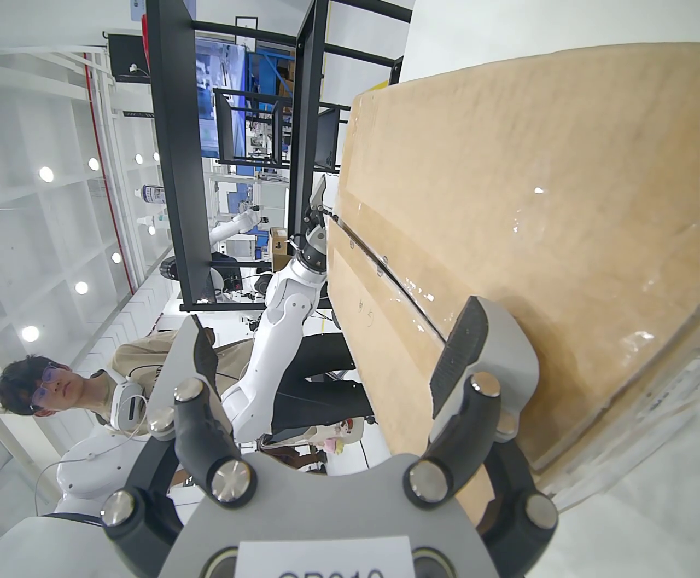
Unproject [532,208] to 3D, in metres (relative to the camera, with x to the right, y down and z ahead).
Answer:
(0.065, -0.028, 0.089)

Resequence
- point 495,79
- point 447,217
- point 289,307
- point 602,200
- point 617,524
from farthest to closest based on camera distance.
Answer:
point 289,307 > point 617,524 > point 447,217 > point 495,79 > point 602,200

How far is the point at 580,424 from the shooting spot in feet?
0.246

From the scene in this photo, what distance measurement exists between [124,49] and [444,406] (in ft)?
12.930

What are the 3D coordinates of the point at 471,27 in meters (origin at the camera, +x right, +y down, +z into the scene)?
(0.159, -0.329, 0.304)

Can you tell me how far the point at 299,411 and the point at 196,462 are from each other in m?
0.833

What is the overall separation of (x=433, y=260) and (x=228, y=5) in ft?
12.159

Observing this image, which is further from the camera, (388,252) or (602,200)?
(388,252)

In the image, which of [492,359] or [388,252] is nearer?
[492,359]

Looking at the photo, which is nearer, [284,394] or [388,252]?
[388,252]

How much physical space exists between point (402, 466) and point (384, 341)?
138 millimetres

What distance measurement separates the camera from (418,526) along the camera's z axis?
0.168 feet

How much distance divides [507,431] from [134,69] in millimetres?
3920

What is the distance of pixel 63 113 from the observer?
3.026 m

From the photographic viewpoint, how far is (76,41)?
2.150m

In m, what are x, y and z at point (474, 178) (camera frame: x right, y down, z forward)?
(0.057, -0.048, 0.114)

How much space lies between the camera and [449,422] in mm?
69

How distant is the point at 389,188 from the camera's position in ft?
0.612

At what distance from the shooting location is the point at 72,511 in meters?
0.327

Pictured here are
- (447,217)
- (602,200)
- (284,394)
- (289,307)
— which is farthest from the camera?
(284,394)

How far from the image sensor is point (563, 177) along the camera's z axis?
0.078 meters

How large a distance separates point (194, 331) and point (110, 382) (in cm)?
111.4

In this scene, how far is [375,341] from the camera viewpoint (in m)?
0.211
